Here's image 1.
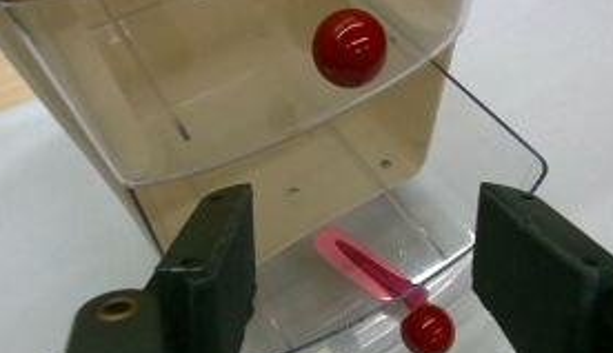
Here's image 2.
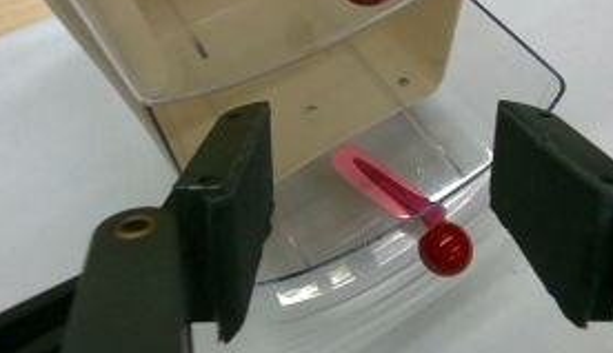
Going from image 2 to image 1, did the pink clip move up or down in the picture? down
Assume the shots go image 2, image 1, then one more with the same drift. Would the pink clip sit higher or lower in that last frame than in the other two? lower
